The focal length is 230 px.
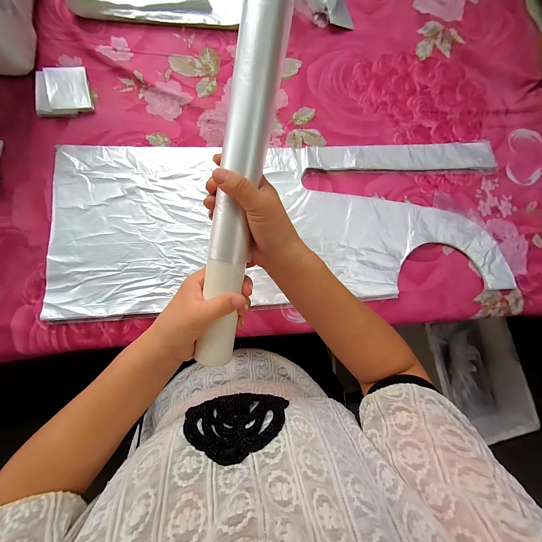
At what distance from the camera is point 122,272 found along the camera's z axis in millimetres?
376

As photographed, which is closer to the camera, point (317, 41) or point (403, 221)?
point (403, 221)

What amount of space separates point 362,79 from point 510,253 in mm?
461

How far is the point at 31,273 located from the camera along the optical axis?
359 mm

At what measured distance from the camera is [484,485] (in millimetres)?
164

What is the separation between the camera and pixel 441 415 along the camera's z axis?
21.2 cm

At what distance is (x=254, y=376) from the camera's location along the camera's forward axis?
1.223 feet

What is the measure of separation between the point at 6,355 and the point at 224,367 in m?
0.328

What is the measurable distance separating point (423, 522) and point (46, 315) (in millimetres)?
496

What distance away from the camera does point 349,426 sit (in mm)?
248

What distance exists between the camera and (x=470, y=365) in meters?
0.879

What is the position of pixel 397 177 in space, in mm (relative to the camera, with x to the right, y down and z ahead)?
(254, -187, 461)

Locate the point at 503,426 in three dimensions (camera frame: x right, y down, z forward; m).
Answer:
(0.826, 0.552, 0.816)

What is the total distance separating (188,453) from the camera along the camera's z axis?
0.652 feet

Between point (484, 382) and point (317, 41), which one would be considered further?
point (484, 382)

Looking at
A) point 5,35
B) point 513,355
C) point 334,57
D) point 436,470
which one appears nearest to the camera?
point 436,470

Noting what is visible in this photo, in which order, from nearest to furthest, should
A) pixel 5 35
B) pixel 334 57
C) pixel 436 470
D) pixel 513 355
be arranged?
1. pixel 436 470
2. pixel 5 35
3. pixel 334 57
4. pixel 513 355

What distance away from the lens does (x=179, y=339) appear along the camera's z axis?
0.699 feet

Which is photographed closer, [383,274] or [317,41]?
[383,274]

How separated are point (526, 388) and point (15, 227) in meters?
1.428

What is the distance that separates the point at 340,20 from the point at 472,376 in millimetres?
1182

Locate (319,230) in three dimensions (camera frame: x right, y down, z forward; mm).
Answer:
(90, -75, 426)

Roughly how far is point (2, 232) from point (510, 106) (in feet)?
3.279
